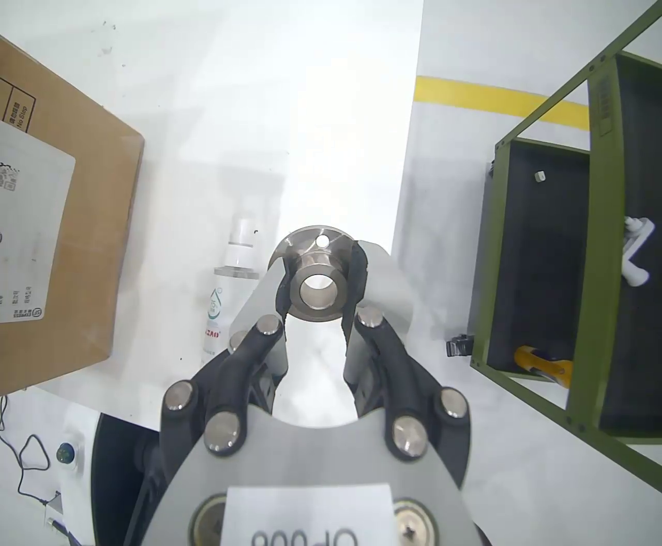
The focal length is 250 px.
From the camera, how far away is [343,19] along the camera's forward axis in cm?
23.2

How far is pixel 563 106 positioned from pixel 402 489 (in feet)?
4.171

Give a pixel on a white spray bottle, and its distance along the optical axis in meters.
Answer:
(228, 294), 0.201 meters

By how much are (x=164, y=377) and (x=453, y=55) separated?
3.988 ft

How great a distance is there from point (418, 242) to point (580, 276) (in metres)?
0.468

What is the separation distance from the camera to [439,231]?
81.0 centimetres

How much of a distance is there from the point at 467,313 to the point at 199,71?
0.887 metres

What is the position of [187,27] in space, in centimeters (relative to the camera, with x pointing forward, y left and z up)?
(24.9, 14.4, 26.2)

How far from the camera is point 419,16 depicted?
22.4 centimetres

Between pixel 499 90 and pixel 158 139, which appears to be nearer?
pixel 158 139

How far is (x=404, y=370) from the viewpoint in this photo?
7.2 cm

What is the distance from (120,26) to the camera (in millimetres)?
258

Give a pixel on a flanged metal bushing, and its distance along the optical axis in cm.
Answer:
[305,248], 13.1 cm

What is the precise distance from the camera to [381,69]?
0.744ft

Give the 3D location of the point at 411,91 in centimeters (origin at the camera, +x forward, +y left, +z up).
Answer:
(22.4, -8.5, 16.5)

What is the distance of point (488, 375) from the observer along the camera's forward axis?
2.057 feet

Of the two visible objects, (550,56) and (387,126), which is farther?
(550,56)

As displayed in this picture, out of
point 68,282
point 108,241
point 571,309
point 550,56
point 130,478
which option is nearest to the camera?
point 68,282

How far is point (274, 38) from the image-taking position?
239 millimetres
